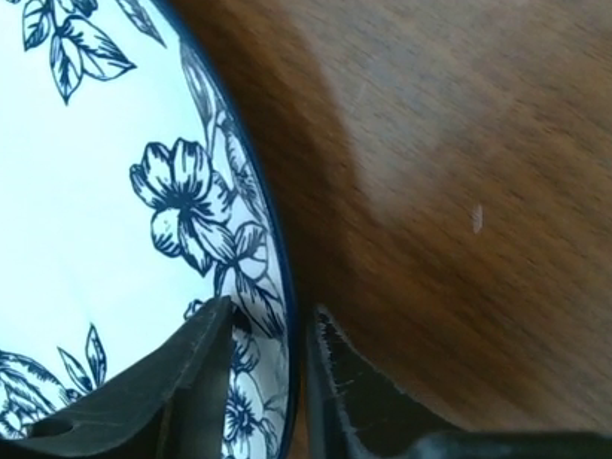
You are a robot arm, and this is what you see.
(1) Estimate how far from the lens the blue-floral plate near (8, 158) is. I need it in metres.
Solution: 0.18m, roughly.
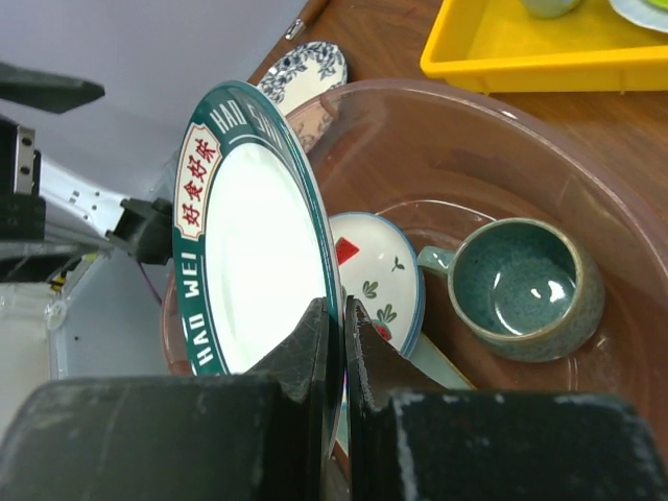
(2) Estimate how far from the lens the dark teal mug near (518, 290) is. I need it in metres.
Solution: 0.35m, roughly.
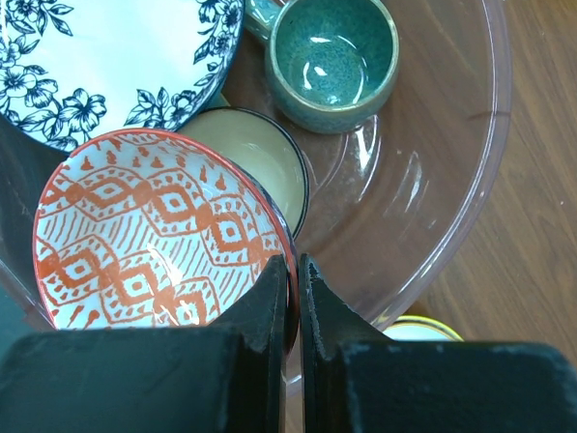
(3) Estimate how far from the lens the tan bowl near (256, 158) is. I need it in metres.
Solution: 0.28m, roughly.
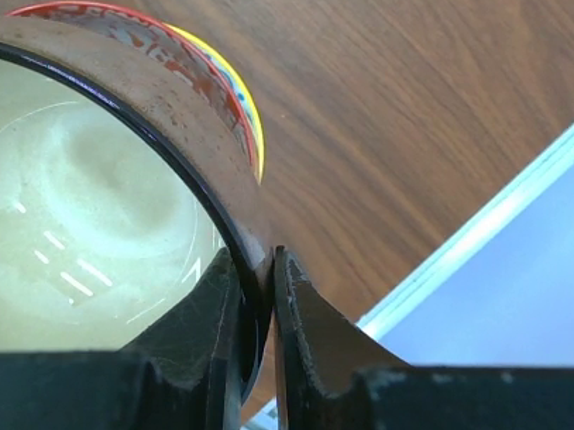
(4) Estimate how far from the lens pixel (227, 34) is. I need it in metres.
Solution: 0.28m, roughly.
